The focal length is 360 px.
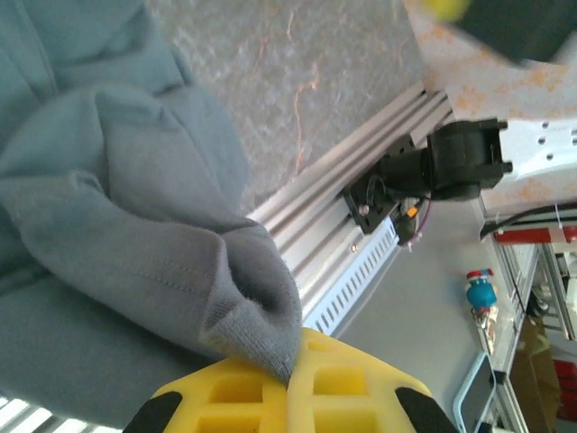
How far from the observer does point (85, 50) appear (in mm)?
195

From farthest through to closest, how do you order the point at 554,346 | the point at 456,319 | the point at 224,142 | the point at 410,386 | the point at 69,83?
the point at 554,346 > the point at 456,319 > the point at 224,142 > the point at 69,83 > the point at 410,386

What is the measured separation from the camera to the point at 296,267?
1.153ft

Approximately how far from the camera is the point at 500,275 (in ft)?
2.573

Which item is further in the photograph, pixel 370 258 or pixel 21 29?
pixel 370 258

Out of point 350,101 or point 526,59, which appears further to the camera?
point 350,101

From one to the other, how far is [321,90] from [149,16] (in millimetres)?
248

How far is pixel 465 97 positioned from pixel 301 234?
1.670 ft

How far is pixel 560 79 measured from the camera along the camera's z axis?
57.8cm

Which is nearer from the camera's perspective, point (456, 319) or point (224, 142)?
point (224, 142)

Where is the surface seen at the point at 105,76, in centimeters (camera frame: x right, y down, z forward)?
(-9.8, -7.7, 19.2)

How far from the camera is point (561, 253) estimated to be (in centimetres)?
108.4

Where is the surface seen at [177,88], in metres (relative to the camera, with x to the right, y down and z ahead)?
(-0.067, -0.081, 0.222)

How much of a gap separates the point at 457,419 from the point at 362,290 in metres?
0.316

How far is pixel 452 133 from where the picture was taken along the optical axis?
39.4 centimetres

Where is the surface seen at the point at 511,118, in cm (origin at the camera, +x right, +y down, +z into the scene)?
(42.0, -18.2, 64.8)

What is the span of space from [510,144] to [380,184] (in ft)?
0.500

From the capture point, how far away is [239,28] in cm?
35.2

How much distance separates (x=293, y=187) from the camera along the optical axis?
1.239ft

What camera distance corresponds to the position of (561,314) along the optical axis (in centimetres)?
110.3

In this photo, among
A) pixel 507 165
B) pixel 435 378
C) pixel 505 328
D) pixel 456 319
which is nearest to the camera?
pixel 507 165

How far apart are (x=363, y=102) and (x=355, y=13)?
5.20 inches

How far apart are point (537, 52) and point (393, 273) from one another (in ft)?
1.347
